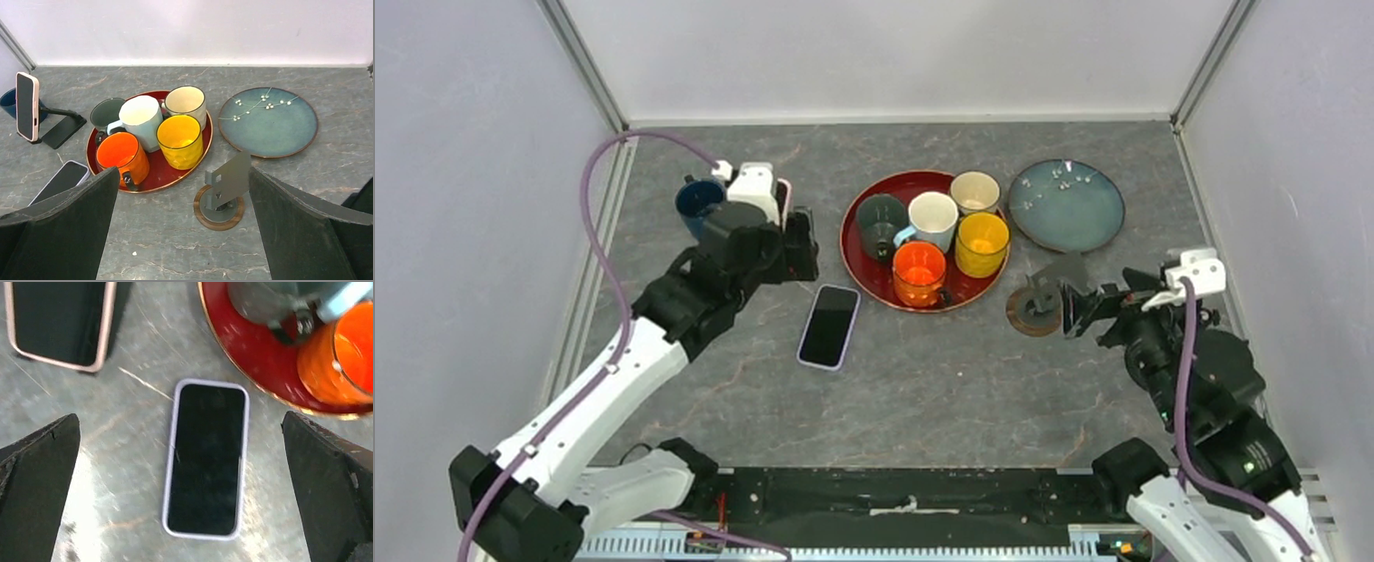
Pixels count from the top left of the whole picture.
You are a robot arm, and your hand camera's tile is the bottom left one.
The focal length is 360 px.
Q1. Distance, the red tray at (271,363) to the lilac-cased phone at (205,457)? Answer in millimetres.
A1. 122 millimetres.

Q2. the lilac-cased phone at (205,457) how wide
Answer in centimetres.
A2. 7.8 centimetres.

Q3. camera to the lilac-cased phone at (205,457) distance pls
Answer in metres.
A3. 0.348 metres.

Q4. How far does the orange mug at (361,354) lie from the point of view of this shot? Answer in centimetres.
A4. 38.0 centimetres.

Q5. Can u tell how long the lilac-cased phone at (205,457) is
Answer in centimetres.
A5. 15.4 centimetres.

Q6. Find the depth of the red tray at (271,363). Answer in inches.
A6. 15.0 inches.

